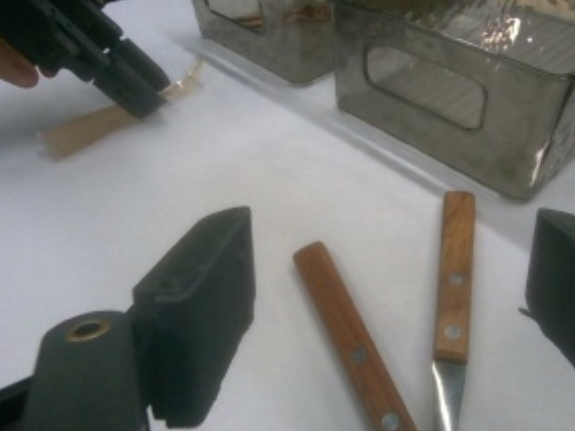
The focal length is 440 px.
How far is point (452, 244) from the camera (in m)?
0.207
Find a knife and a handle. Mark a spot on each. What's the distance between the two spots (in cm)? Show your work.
Knife: at (458, 214), depth ≈ 22.1 cm
Handle: at (368, 373), depth ≈ 16.4 cm
Gap across the image ≈ 7.4 cm
Depth gap = 22.1 − 16.4 = 5.7 cm
Straight-line distance = √(gap across the image² + depth gap²) = √(7.4² + 5.7²) = 9.3 cm
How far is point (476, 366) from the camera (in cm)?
17.6
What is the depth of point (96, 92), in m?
0.338
